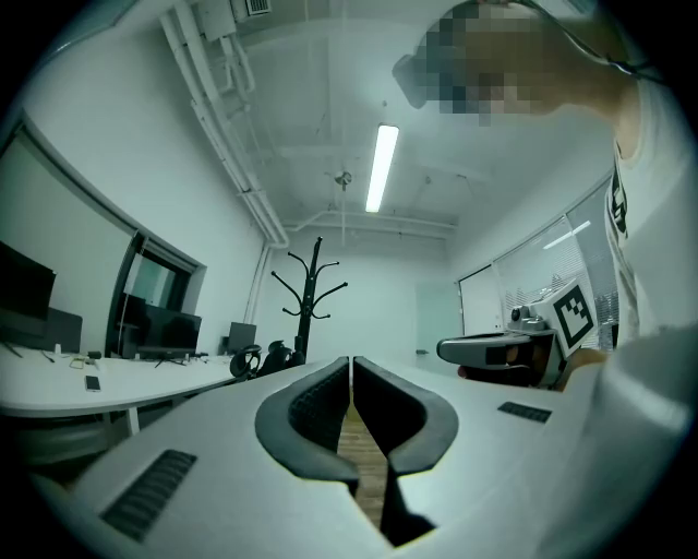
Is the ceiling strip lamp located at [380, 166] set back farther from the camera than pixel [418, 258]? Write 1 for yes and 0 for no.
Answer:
0
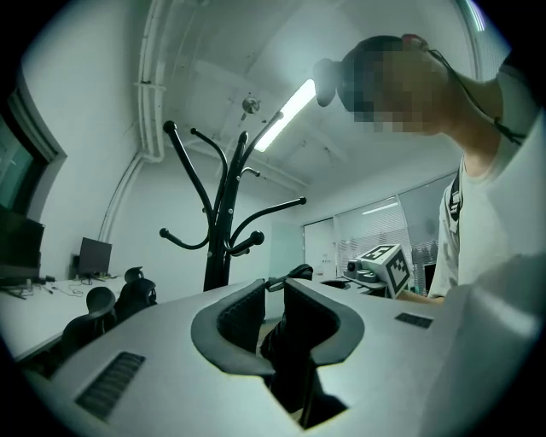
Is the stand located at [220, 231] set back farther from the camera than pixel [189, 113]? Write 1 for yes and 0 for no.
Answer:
0
